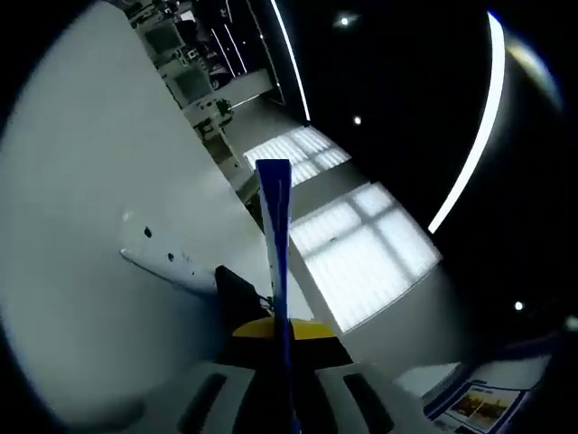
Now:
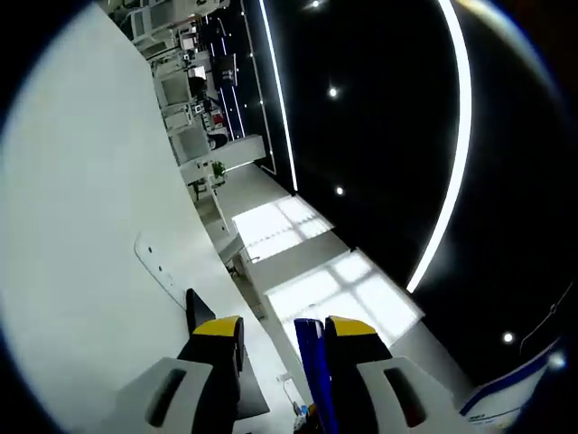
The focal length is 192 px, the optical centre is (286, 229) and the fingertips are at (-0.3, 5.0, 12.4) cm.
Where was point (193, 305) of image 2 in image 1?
[228, 286]
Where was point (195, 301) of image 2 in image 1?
[231, 281]
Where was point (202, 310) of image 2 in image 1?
[242, 292]
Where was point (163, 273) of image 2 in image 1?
[177, 260]
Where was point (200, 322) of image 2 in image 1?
[240, 317]
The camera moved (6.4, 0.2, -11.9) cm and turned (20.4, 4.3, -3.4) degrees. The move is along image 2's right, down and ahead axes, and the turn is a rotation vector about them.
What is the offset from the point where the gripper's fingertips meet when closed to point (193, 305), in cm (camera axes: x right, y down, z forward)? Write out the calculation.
Same point in image 1: (228, 286)
Lens distortion: too large to triangulate
Depth by eye ≈ 28.6 cm
Right of the camera ≈ -16.2 cm
Down from the camera ≈ 13.0 cm
From the fingertips = (right, down, depth) − fingertips = (-16.2, 13.0, 28.6) − (-0.3, 5.0, 12.4) = (-15.9, 8.0, 16.2) cm
Between the fingers? no
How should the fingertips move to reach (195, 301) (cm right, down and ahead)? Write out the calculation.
Same point in image 1: (231, 281)
Lens distortion: too large to triangulate
Depth by eye ≈ 30.3 cm
Right of the camera ≈ -16.6 cm
Down from the camera ≈ 13.0 cm
From the fingertips = (right, down, depth) − fingertips = (-16.6, 13.0, 30.3) − (-0.3, 5.0, 12.4) = (-16.3, 8.0, 17.9) cm
Between the fingers? no
